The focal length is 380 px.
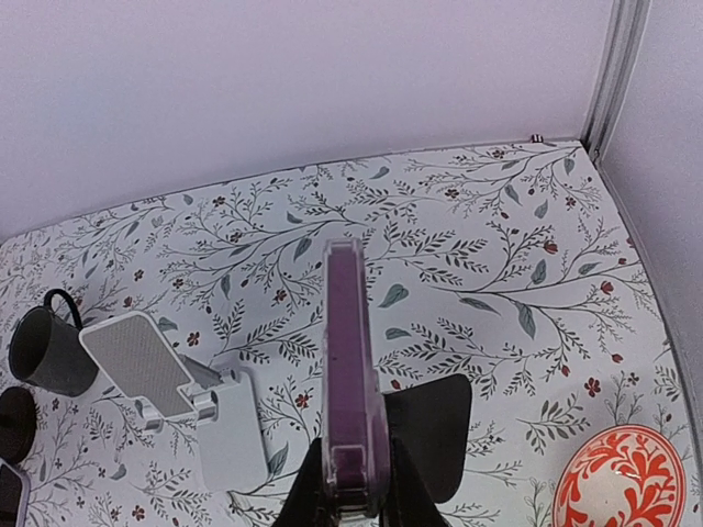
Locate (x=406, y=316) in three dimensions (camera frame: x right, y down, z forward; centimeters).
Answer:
(5.0, 5.2, 34.5)

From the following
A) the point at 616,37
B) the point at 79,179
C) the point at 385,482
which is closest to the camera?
the point at 385,482

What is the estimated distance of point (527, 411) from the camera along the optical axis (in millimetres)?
278

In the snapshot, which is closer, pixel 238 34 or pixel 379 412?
pixel 379 412

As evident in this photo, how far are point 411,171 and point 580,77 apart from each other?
0.837 feet

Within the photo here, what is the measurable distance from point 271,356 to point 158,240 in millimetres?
247

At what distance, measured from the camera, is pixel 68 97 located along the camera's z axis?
358mm

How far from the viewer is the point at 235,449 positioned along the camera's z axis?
0.974 ft

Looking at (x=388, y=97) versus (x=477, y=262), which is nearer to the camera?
(x=477, y=262)

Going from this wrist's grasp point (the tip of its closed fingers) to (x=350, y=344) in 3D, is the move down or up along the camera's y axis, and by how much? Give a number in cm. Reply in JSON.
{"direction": "up", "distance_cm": 3.4}

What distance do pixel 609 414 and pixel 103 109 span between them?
0.655 meters

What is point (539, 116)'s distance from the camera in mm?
427

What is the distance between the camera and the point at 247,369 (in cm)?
34.4

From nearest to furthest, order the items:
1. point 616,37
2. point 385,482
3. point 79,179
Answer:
point 385,482, point 616,37, point 79,179

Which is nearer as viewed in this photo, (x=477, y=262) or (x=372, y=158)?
(x=477, y=262)

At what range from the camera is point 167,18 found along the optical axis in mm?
304

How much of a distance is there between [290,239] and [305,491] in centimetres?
36.6

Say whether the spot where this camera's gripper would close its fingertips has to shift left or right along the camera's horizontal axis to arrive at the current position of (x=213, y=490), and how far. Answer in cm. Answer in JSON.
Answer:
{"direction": "left", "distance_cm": 12.7}

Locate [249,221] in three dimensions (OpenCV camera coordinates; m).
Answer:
(-0.126, -0.049, 0.445)

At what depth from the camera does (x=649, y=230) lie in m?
0.353

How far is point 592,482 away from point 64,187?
0.785m

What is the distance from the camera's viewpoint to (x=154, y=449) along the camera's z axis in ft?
1.018

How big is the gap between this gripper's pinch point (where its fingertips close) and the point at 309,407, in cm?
23.8

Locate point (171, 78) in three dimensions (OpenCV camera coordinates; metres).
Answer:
(-0.212, -0.214, 0.368)

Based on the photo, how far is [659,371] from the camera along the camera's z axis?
26.3cm

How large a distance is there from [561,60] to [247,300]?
17.97 inches

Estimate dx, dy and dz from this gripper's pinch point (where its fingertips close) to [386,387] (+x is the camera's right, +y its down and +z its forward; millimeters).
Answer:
(28, 57, 221)
